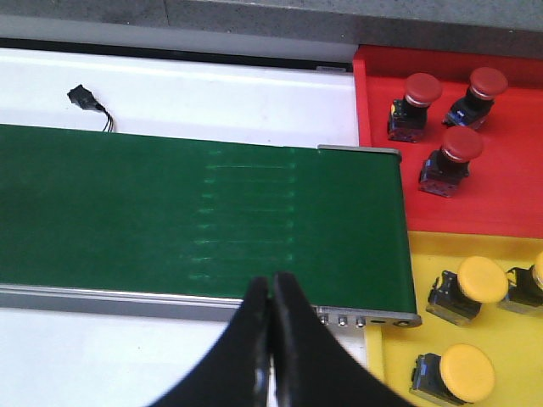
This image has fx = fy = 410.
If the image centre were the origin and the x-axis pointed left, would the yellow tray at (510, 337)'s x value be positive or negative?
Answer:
negative
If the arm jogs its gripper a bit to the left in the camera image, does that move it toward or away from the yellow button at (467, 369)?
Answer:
away from
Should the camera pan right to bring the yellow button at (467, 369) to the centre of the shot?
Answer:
yes
